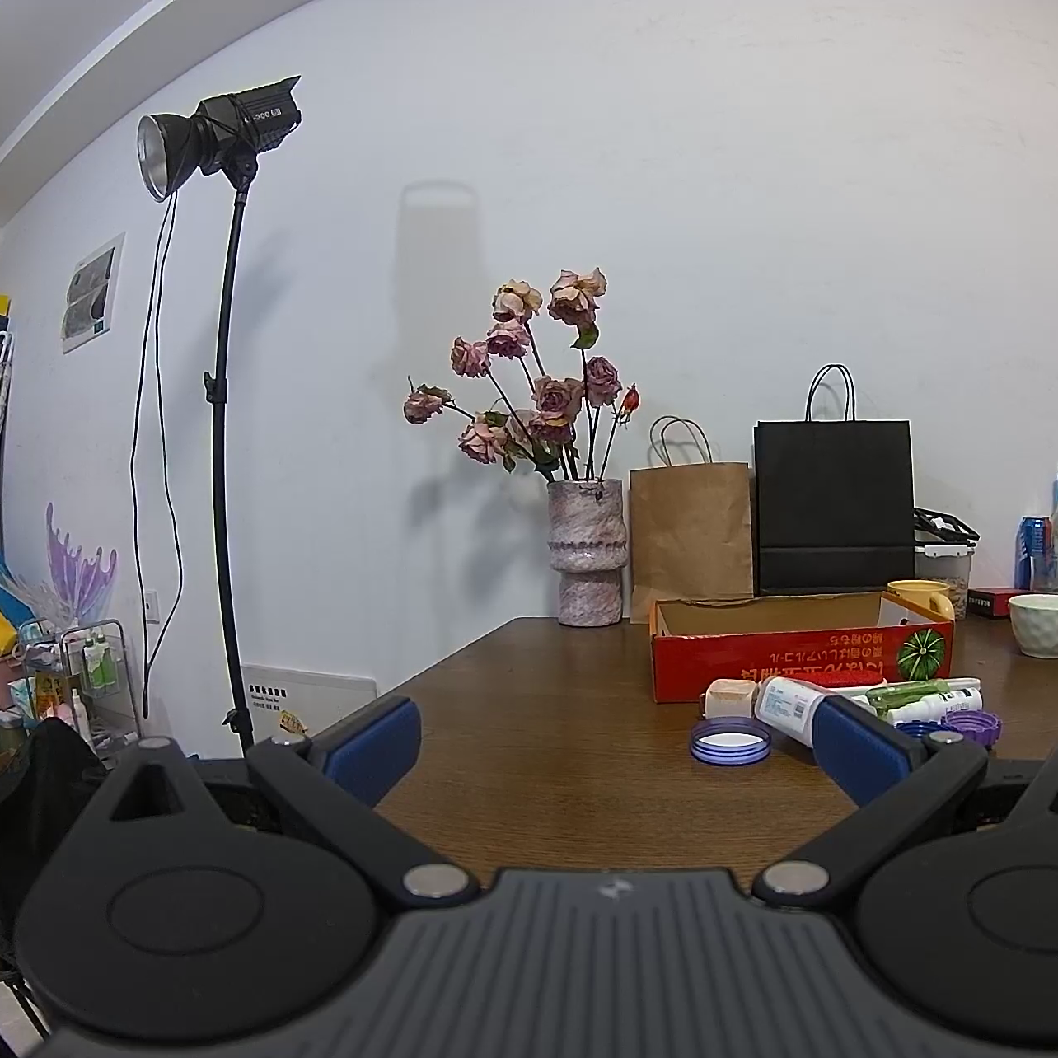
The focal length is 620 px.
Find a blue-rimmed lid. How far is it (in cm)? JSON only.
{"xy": [724, 742], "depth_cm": 47.4}
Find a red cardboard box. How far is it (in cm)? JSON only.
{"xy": [870, 634], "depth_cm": 58.1}
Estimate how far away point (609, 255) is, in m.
1.05
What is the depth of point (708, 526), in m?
0.99
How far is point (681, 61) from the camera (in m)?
0.97
